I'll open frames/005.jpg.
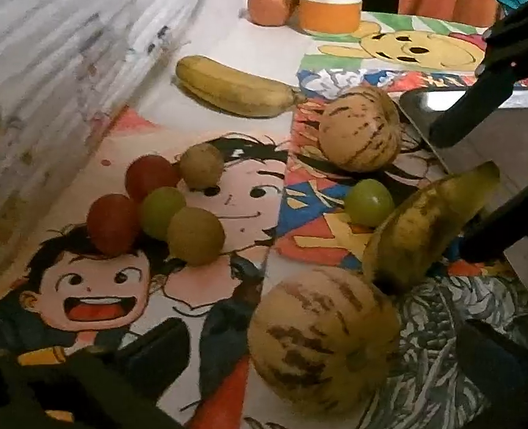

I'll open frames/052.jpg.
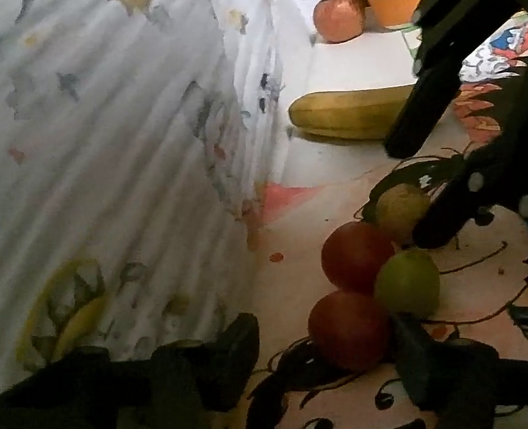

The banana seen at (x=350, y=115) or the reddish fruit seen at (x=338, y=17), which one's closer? Going with the banana.
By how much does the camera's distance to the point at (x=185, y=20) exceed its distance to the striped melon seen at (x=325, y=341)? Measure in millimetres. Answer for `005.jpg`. That's about 223 millimeters.
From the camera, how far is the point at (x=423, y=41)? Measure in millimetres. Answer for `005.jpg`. Roughly 516 millimeters from the viewpoint.
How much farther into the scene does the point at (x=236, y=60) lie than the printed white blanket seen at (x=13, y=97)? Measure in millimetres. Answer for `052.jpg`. Looks like 167 millimeters.
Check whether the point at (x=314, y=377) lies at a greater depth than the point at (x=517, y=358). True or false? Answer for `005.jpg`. true
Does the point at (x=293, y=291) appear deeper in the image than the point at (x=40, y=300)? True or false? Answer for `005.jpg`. false
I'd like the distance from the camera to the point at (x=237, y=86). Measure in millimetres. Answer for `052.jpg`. I'd say 250 millimeters.
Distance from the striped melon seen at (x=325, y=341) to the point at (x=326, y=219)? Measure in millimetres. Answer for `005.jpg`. Just about 118 millimeters.
